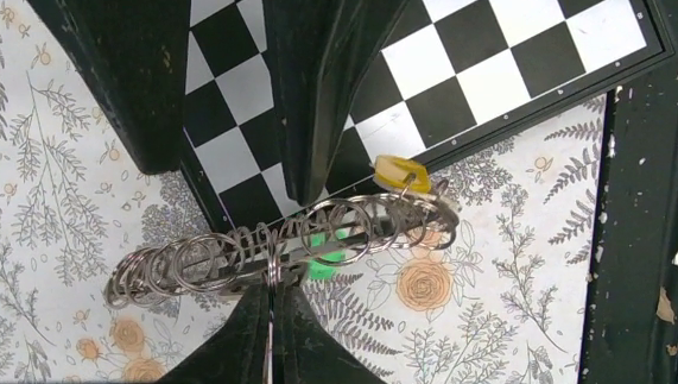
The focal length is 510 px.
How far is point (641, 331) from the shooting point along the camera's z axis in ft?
1.234

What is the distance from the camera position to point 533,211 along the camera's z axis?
371 millimetres

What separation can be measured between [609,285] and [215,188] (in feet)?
0.939

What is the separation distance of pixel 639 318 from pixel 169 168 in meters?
0.365

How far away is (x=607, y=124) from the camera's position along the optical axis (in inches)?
14.34

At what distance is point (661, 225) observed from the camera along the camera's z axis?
36.7 cm

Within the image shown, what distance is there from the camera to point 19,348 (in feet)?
1.312

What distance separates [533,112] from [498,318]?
147 mm

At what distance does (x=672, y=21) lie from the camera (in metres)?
0.353

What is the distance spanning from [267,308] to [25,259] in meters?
0.367

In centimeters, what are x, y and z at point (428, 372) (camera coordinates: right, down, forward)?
(6.7, 13.8, 38.7)

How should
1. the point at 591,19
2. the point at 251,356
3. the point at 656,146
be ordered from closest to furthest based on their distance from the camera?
the point at 251,356 → the point at 591,19 → the point at 656,146

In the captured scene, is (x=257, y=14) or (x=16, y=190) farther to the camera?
(x=16, y=190)

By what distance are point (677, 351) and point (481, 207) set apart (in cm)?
17.1

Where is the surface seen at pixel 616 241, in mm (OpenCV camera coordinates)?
(190, 35, 370)

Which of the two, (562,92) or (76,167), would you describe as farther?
(76,167)

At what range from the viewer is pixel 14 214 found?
0.387 m

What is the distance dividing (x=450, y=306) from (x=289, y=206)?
140 mm

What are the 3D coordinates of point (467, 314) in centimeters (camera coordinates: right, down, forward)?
(9.3, 9.1, 38.1)

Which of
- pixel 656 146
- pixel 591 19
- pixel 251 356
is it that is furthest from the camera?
pixel 656 146

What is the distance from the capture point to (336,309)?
15.13 inches

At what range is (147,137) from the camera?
12.2cm
